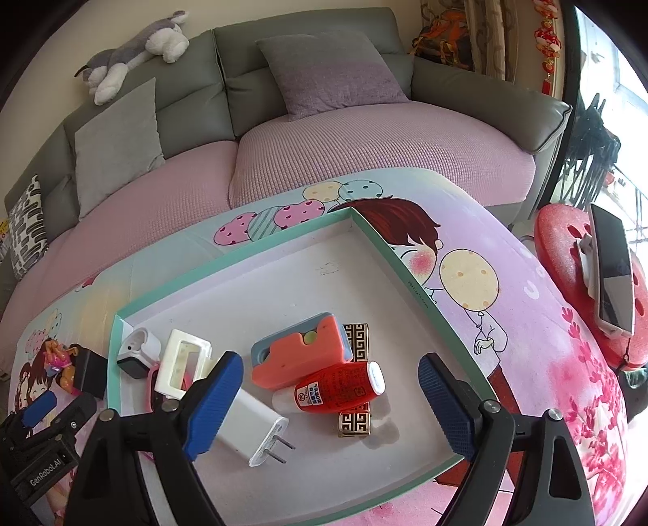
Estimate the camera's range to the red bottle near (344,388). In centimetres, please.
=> ~12.9 cm
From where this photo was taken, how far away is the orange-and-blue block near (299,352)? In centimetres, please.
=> ~15.6 cm
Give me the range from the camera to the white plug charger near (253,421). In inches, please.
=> ~5.3 in
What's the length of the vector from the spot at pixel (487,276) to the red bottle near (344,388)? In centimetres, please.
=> ~16.8 cm
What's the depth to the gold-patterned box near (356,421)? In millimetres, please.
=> ~138 mm
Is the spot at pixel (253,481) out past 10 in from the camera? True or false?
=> false
